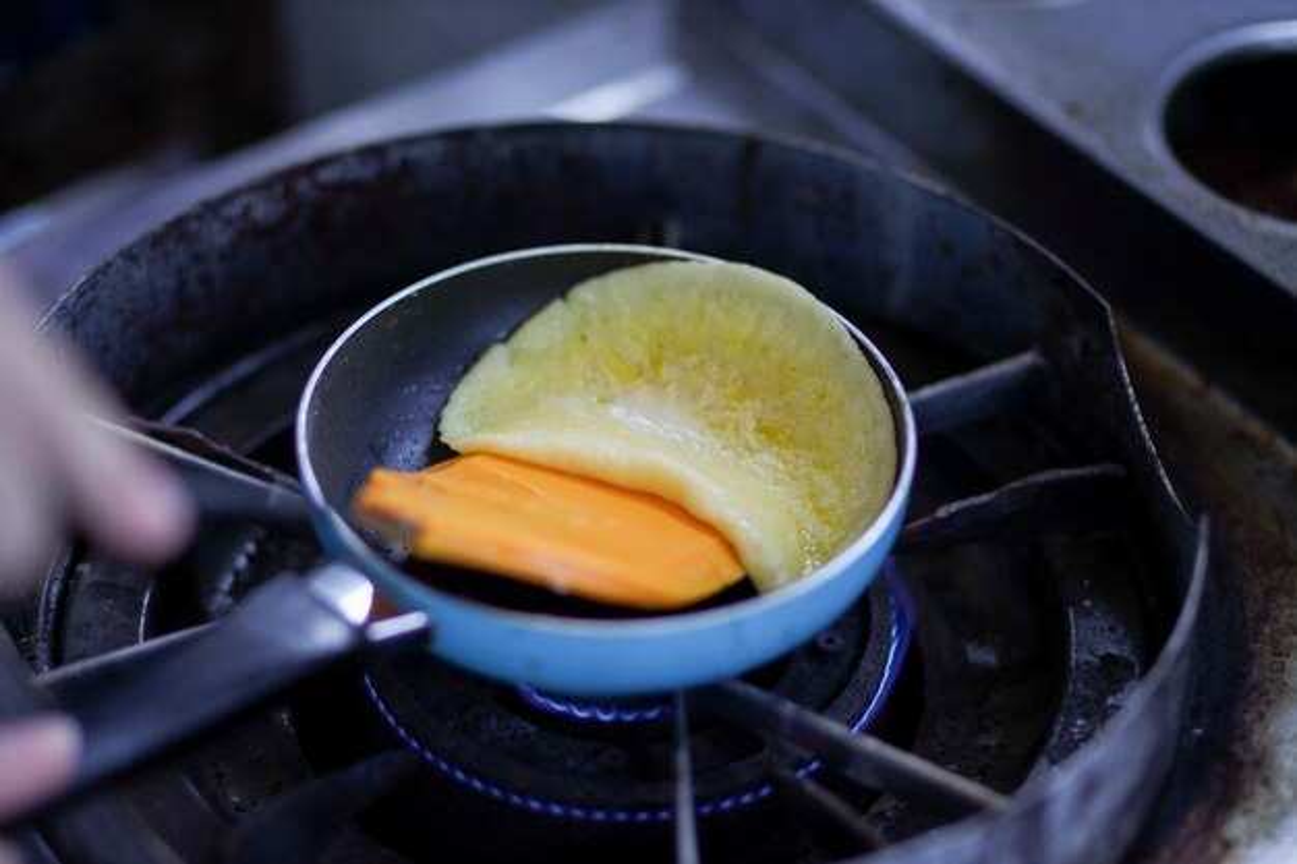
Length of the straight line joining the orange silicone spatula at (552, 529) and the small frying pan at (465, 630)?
Roughly 0.047 m
